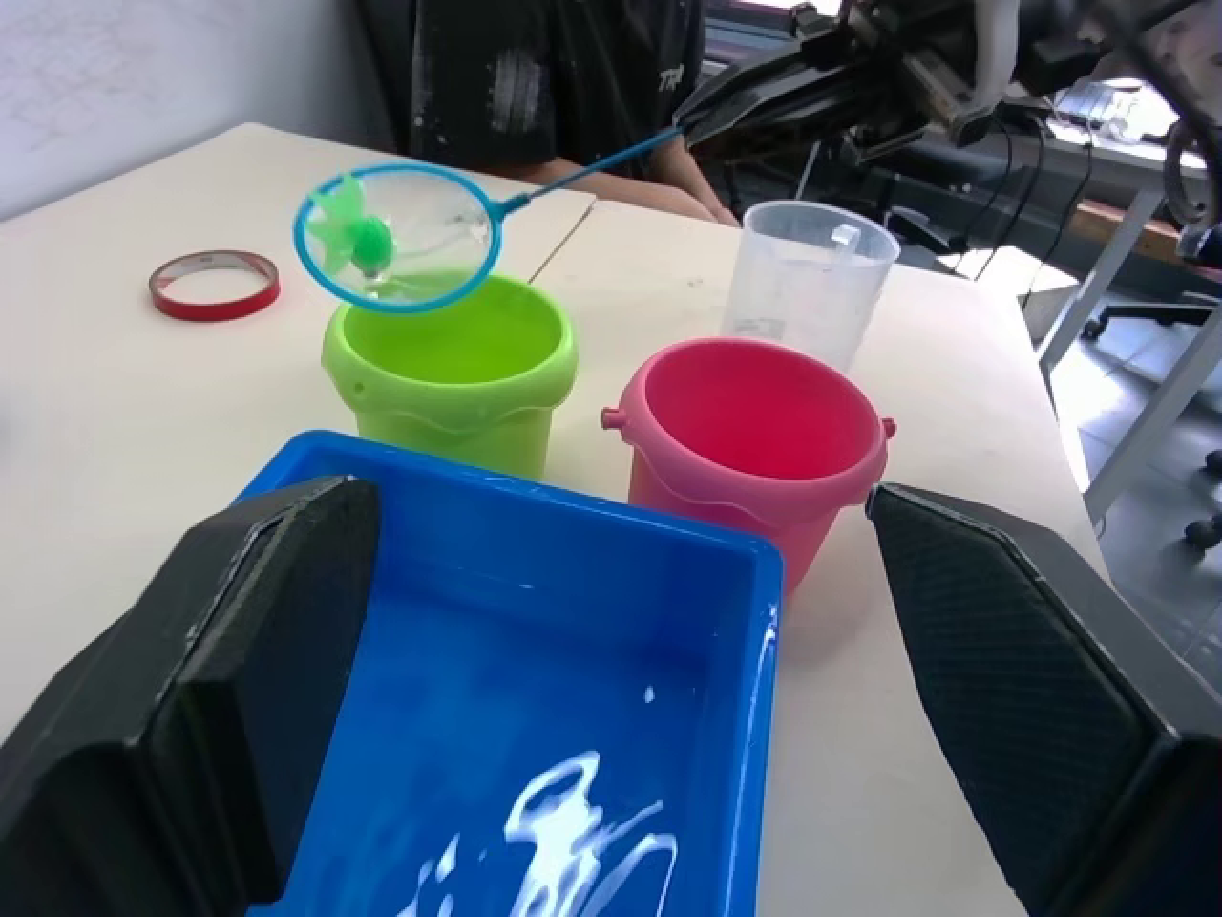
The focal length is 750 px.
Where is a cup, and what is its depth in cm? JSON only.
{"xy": [799, 300], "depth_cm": 46.6}
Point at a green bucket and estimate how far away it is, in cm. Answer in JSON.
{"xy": [434, 402], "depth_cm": 31.5}
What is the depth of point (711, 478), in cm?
28.5
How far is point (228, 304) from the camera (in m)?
0.524
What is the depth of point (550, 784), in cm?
26.6
